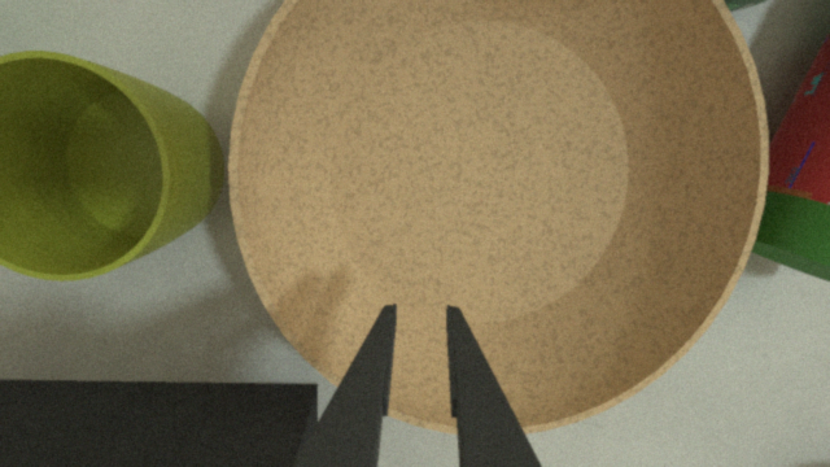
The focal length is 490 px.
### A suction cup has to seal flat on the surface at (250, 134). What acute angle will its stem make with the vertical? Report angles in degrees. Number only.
75

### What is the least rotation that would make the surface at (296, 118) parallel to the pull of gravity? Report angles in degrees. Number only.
36

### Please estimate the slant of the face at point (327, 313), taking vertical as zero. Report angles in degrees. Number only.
31

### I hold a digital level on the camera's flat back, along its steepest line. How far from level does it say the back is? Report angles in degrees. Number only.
10

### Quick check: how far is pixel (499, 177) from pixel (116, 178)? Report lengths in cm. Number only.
11.9

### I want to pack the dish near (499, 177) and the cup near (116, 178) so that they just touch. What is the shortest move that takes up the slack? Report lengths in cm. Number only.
1.0

